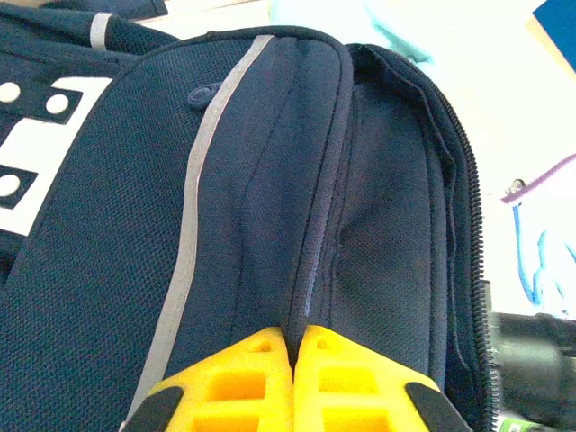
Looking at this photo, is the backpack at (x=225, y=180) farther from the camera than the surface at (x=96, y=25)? no
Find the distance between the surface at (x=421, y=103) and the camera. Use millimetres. around 133 millimetres
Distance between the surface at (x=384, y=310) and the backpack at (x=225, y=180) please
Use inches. around 2.9 inches
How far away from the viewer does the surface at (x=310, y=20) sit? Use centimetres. around 44.0 centimetres
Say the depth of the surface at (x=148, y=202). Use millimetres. around 149 millimetres
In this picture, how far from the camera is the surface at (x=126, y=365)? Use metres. around 0.124 metres
